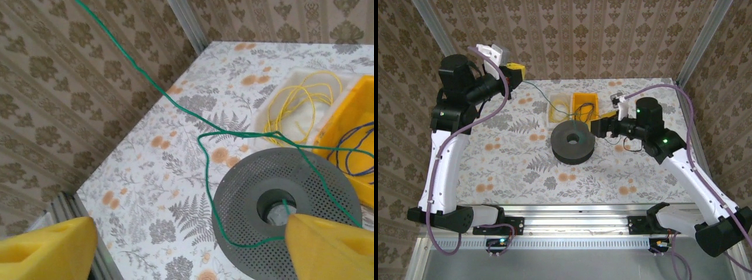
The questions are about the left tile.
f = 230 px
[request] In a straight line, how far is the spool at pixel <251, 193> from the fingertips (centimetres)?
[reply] 28.2 cm
